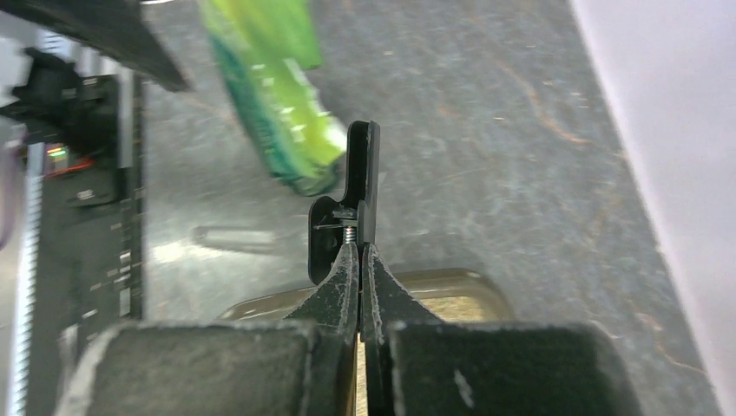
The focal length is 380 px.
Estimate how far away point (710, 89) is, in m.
0.45
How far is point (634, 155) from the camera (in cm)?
55.8
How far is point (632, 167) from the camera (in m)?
0.56
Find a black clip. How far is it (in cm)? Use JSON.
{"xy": [341, 220], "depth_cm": 15.5}
